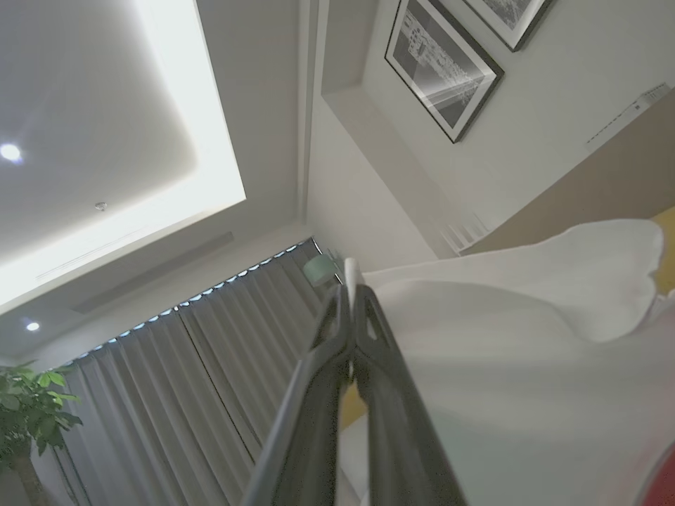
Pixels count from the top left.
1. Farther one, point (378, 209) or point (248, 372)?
point (248, 372)
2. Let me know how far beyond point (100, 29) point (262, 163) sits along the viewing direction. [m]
1.23
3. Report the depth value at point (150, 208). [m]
2.52
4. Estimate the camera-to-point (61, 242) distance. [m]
2.34
